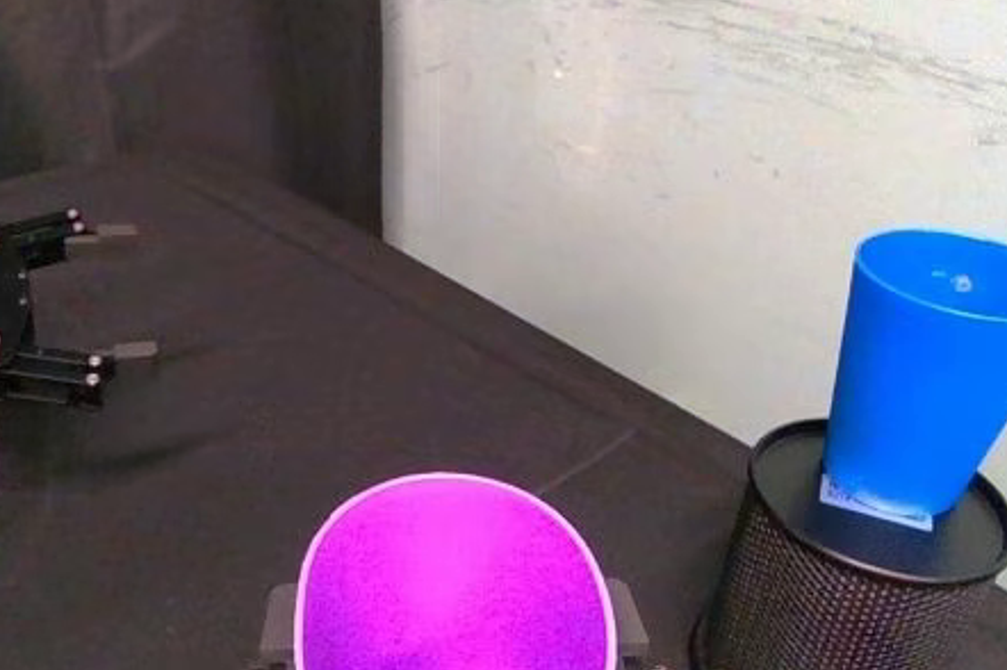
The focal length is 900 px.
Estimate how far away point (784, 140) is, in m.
0.698
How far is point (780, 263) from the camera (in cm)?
73.5
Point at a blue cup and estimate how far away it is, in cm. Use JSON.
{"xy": [960, 317], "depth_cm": 25.3}
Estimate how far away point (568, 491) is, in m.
0.452
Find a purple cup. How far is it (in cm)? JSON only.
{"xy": [454, 618], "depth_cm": 17.0}
